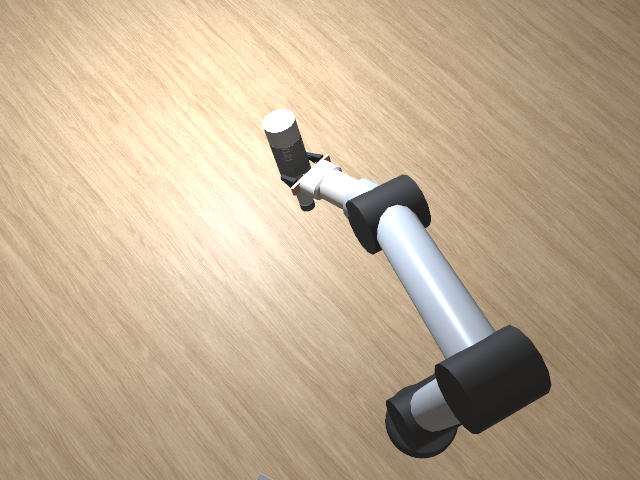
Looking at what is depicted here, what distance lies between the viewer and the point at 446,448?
4.740ft

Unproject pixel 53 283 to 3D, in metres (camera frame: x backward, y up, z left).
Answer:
(-1.587, -0.089, 0.546)

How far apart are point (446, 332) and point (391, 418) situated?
41.2cm

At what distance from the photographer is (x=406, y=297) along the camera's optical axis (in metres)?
1.584

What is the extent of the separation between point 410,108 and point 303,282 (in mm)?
500

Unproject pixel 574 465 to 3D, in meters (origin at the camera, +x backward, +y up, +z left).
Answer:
(-1.441, -0.420, -0.474)

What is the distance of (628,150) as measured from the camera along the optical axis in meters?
1.747

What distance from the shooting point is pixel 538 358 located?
97.8 cm

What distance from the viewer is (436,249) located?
119.9 centimetres

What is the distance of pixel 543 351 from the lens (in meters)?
1.537

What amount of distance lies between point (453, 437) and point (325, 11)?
3.524 ft

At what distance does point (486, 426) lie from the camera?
97.9 centimetres

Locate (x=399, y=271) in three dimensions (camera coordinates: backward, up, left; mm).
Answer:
(-1202, -49, -123)

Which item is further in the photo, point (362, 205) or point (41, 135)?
point (41, 135)

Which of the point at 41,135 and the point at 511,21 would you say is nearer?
the point at 41,135

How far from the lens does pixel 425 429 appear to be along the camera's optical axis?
133.2 cm

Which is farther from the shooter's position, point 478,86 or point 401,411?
point 478,86

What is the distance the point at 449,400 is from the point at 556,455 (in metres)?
0.529

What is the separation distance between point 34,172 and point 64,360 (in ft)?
1.461

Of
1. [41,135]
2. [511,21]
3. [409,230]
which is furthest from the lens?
[511,21]

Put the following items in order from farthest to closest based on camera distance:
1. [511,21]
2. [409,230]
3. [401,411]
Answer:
[511,21] > [401,411] > [409,230]

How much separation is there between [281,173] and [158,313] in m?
0.387

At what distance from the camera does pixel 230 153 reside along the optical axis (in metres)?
1.730
